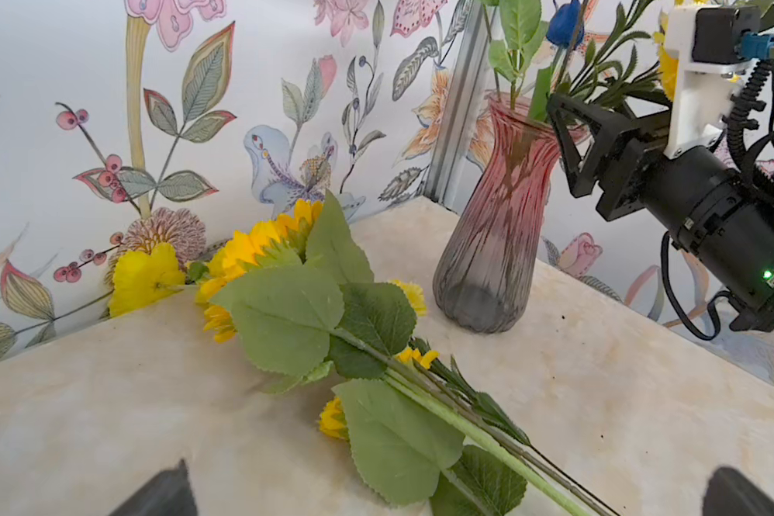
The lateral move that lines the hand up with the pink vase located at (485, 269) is 3.5 centimeters right.
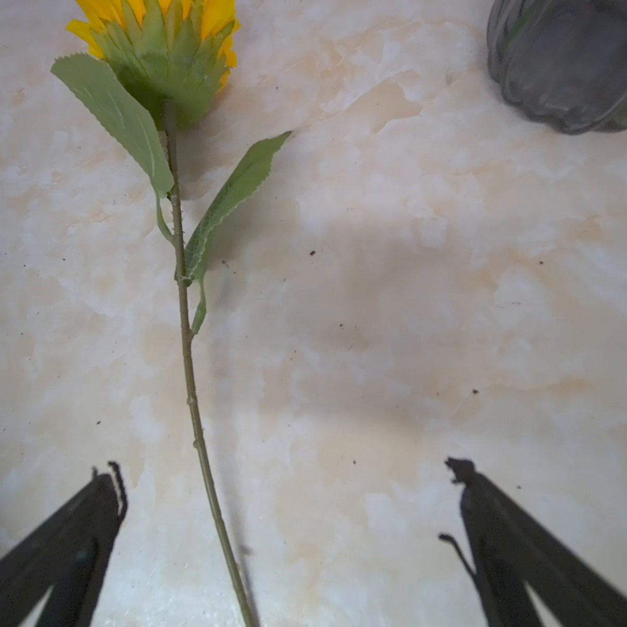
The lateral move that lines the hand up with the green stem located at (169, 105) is 6.5 centimeters left.
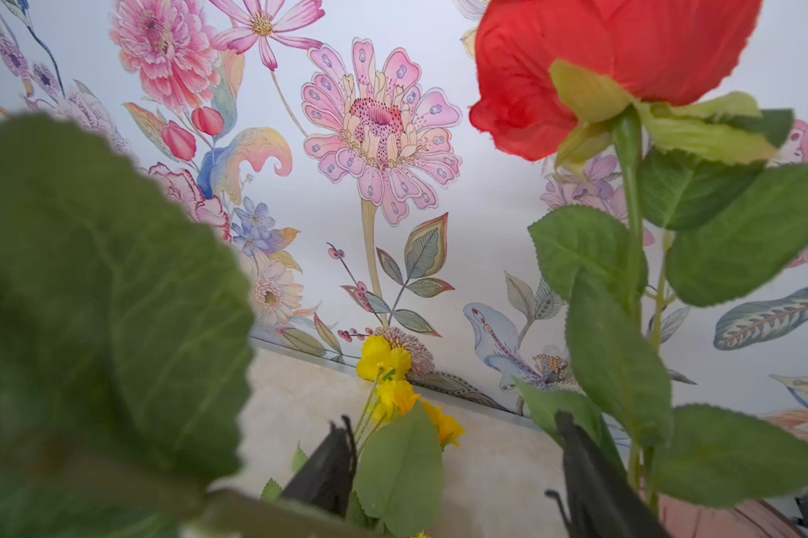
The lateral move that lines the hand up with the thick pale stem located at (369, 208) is 9.0 centimeters left.
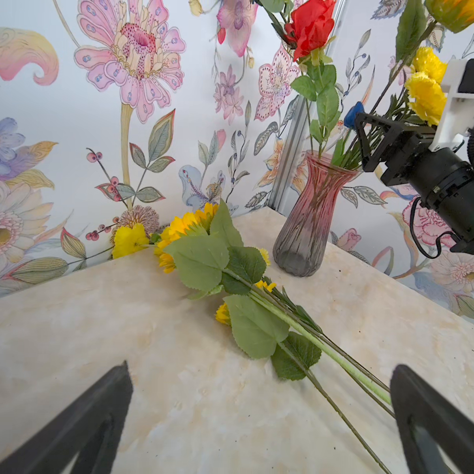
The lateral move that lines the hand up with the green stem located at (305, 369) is 5.5 centimeters right.
